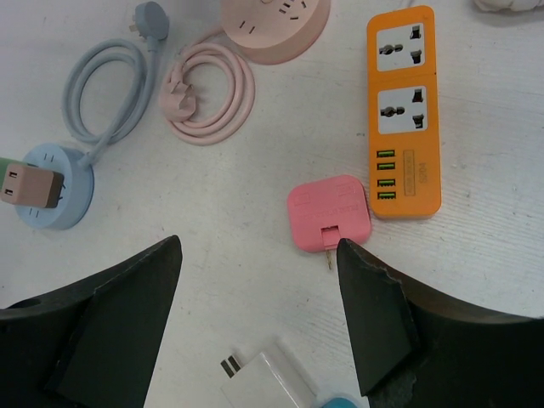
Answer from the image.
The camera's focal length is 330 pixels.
Distance, please: fingertips to the orange power strip at (x=403, y=88). In cm, please.
About 17.7 cm
Compared with the jaws, is the pink plug adapter at (x=327, y=208) on the left or the right?
Right
tcp to the pink plug adapter at (x=327, y=208) along the approach axis, how far
In cm, please.
About 9.0 cm
